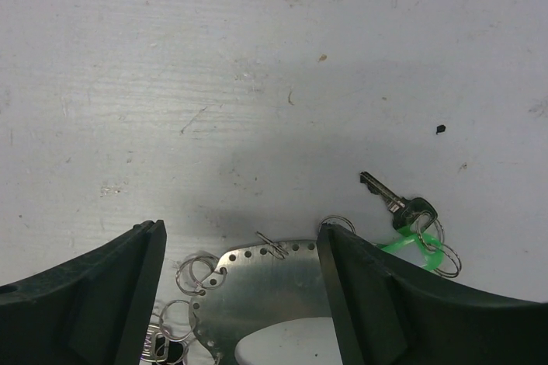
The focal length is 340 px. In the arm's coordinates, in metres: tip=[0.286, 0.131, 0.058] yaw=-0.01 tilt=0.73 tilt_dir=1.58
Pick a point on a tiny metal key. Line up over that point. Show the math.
Tiny metal key: pixel (408, 210)
Where the gripper would land: (243, 203)
Offset right in the picture ≈ 0.099 m
Offset up in the picture ≈ -0.003 m
Picture right, in the arm's axes = (cos(yaw), sin(yaw)) = (cos(-0.01), sin(-0.01)) = (1.000, -0.010)
Picture up, in the arm's axes = (-sin(yaw), cos(yaw)) = (0.010, 1.000)
Move = offset right × picture right + offset up × picture up = 0.099 × (1.000, -0.010) + (-0.003) × (0.010, 1.000) = (0.099, -0.004) m
Target = tip + move = (0.286, 0.131) + (0.099, -0.004) = (0.385, 0.127) m
Length of the move = √(0.099² + (-0.004)²) = 0.099 m
Already lined up (within 0.02 m)? 0.099 ≥ 0.02, so no
